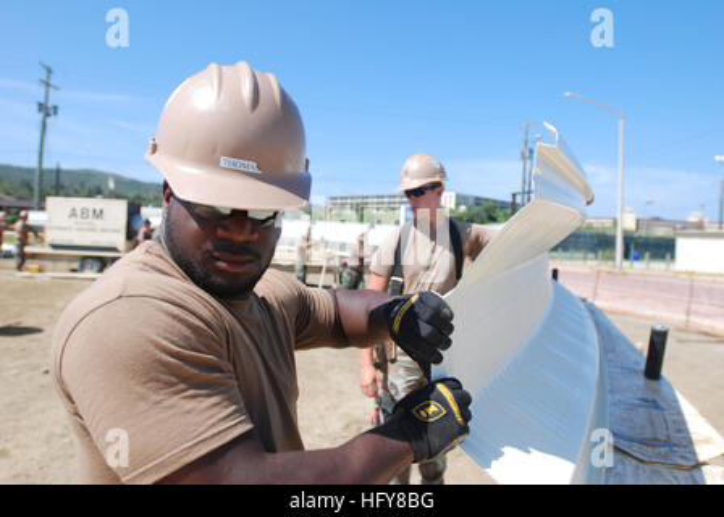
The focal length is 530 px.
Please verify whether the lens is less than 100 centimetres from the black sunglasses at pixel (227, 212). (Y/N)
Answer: Y.
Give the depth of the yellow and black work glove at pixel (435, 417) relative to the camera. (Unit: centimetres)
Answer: 82.4
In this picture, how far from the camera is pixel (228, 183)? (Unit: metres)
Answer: 0.776
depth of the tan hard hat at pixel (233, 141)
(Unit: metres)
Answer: 0.783
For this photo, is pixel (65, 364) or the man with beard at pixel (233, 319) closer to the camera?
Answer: pixel (65, 364)
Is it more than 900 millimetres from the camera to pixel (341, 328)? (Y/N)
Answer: Y.
